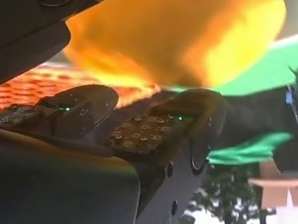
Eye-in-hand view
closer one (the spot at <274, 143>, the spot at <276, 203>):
the spot at <274, 143>
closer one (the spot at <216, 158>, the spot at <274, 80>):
the spot at <274, 80>
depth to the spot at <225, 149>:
43.3 in
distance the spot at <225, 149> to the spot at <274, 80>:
18.3 in
